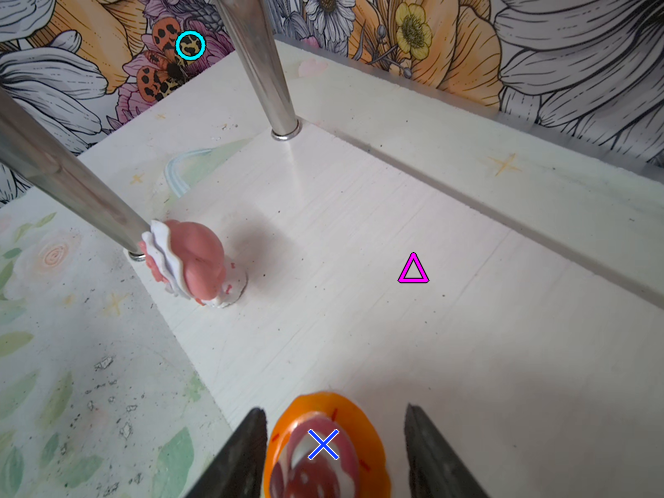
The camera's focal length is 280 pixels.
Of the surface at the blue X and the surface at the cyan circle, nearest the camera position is the surface at the blue X.
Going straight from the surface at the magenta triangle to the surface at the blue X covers 5 inches.
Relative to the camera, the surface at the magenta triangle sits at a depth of 7 inches.
